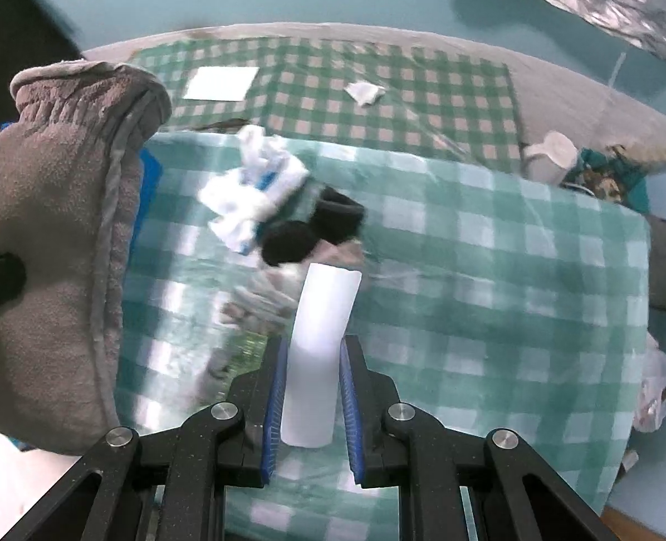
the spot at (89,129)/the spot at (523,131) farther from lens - the spot at (523,131)
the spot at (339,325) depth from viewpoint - 117 mm
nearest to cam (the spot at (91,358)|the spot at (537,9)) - the spot at (91,358)
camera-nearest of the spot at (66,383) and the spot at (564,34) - the spot at (66,383)
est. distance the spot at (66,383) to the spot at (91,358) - 20 mm
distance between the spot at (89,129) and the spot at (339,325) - 132 mm
